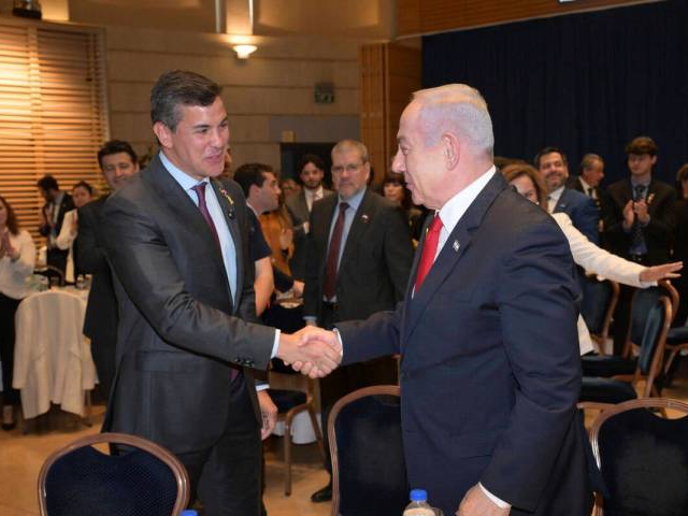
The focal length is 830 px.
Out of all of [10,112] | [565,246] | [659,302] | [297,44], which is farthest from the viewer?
[297,44]

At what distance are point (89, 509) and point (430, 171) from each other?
48.7 inches

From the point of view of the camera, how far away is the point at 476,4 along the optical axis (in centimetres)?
1234

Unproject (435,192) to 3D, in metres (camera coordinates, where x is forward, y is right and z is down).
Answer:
(1.99, 0.22, -0.16)

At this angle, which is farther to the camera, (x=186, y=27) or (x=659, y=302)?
(x=186, y=27)

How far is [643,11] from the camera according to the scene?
1116 cm

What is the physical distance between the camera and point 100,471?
2.18m

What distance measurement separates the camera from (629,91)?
37.9ft

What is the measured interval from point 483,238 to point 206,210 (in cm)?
99

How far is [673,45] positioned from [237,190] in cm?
984

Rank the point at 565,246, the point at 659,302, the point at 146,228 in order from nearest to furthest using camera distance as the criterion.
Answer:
1. the point at 565,246
2. the point at 146,228
3. the point at 659,302

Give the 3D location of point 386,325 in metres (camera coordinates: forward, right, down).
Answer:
(2.49, 0.13, 0.20)

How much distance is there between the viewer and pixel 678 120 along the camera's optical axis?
1118 cm

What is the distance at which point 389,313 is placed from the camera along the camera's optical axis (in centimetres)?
254

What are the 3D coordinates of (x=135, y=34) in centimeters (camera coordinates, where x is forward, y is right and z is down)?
(1123, -282, -302)

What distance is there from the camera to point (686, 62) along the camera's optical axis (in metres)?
11.0

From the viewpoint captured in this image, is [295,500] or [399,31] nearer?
[295,500]

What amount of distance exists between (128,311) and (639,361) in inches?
124

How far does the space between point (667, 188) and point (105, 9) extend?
7.03 metres

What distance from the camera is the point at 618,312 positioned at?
6852mm

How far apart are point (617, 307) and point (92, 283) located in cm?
444

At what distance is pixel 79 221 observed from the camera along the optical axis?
4.38 metres

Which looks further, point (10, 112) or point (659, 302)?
point (10, 112)
